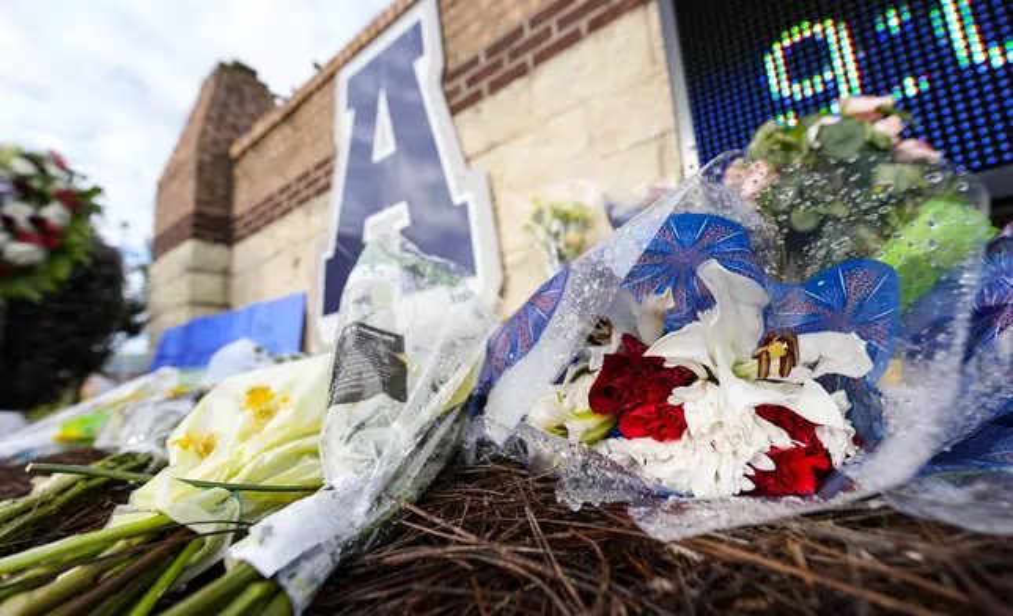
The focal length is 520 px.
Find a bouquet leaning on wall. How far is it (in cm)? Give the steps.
Position in the image: (741, 355)
Edges: (486, 421), (972, 294)
Size in pixels = √((972 − 486)² + (421 − 294)²) = 502 px
Actual size ≈ 39.0 cm
Depth = focal length × actual size / size in pixels = 520 × 39.0 / 502 = 40.4 cm
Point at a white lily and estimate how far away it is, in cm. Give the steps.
Position in the image: (738, 346)
Edges: (686, 326), (861, 376)
Size in pixels = √((861 − 686)² + (376 − 326)²) = 182 px
Actual size ≈ 13.8 cm
Depth = focal length × actual size / size in pixels = 520 × 13.8 / 182 = 39.4 cm
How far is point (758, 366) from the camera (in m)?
0.402
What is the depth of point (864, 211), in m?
0.431
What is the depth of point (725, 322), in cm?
39.2
